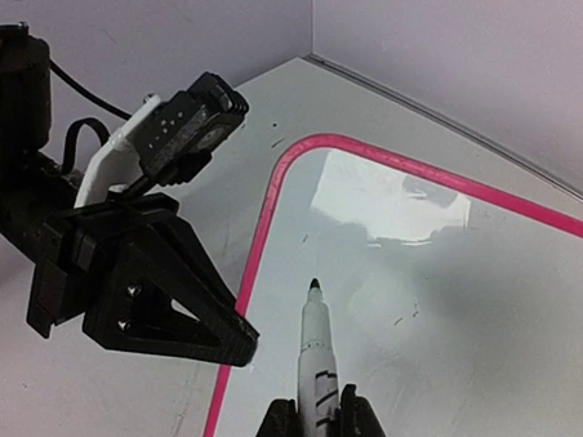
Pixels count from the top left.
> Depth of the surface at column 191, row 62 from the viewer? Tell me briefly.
24 in.
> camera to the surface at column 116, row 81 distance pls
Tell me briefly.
Its depth is about 22 in.
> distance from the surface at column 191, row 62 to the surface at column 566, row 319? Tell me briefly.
I'd say 24 in.
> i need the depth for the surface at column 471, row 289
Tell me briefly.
I'd say 6 in.
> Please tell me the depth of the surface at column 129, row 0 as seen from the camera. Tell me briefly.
About 20 in.
